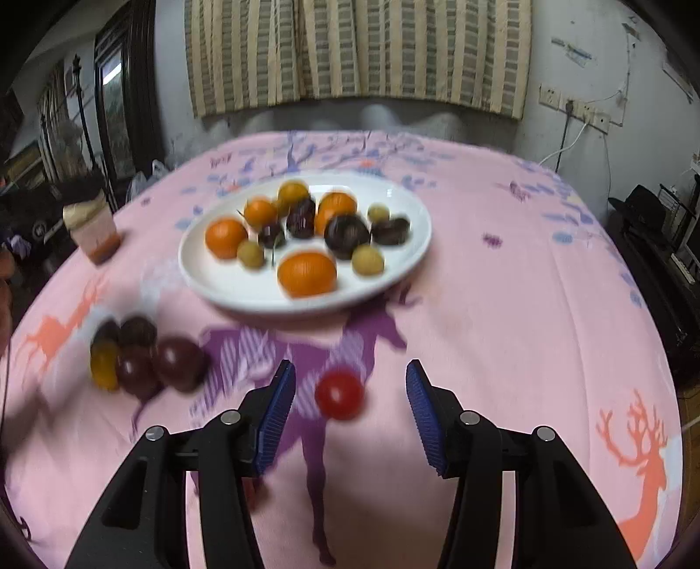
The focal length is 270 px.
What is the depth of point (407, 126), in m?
0.868
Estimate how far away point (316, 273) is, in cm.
18.5
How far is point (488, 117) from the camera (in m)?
0.732
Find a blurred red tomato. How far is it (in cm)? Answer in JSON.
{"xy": [339, 394], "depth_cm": 14.1}
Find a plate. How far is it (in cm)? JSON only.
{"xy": [394, 271], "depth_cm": 18.8}
